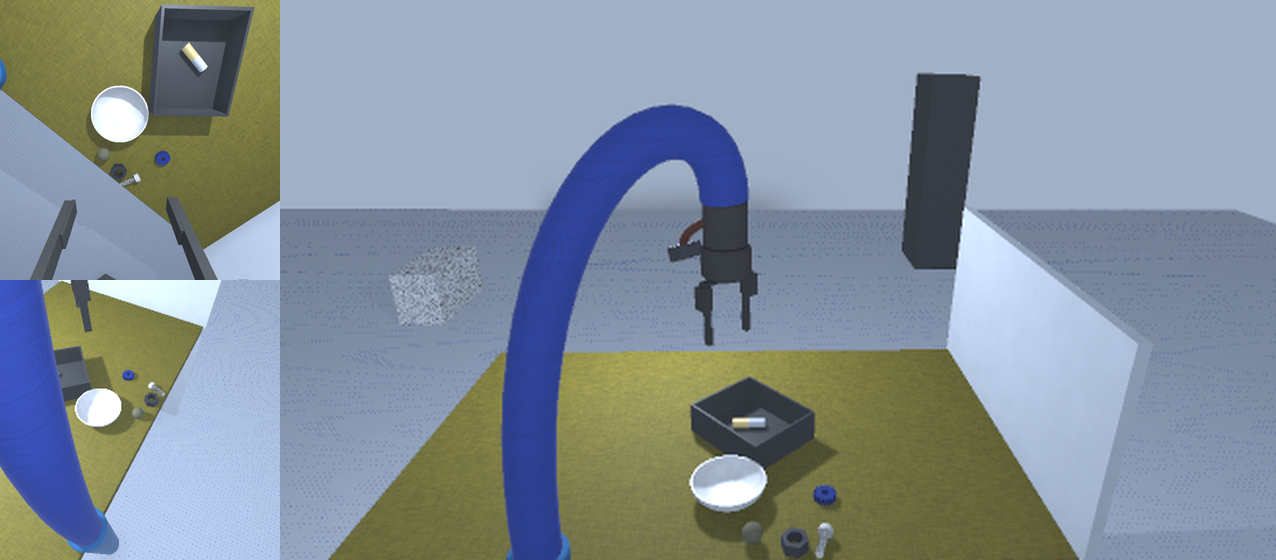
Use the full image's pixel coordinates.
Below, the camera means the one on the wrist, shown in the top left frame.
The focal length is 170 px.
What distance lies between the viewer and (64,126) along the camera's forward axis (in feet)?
1.334

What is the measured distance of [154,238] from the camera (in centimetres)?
150.4

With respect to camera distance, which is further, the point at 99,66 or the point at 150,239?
the point at 150,239

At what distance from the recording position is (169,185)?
0.503 meters

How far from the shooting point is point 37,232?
135.4cm

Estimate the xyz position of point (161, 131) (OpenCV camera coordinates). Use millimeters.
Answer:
(52, -21, 441)

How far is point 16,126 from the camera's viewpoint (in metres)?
1.025

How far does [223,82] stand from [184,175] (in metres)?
0.254

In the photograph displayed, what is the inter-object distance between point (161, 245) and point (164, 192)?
130.1 cm

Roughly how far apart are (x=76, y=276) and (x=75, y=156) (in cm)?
130.6

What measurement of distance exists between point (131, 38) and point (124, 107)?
5.74 inches

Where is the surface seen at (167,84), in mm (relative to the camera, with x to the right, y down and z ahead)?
(62, -127, 397)

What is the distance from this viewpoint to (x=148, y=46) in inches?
14.47

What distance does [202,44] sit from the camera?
0.376 m

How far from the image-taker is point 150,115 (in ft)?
1.386

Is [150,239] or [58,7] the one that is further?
[150,239]
